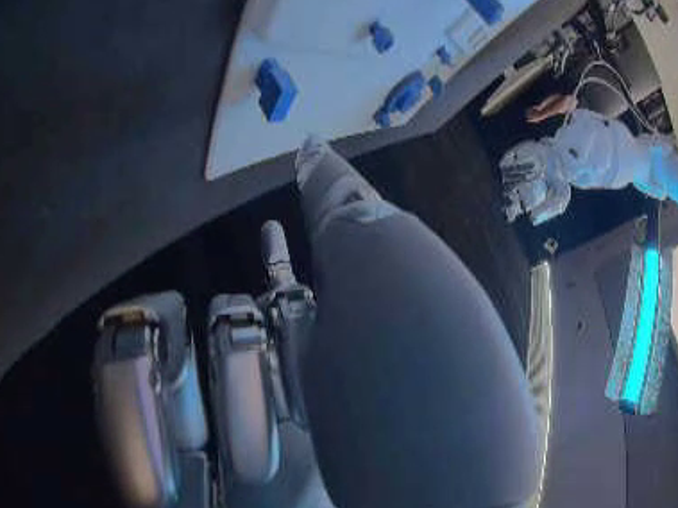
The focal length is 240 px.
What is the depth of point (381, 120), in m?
0.29
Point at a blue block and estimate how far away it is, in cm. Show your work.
Position in the image: (276, 88)
Edges: (270, 60), (282, 118)
Apparent size = √((282 - 270)² + (118 - 60)²) = 59 px
Real size ≈ 3.0 cm
Distance = focal length × real size / apparent size = 240 × 3.0 / 59 = 12.2 cm
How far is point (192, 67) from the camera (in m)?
0.09
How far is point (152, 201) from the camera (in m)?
0.15
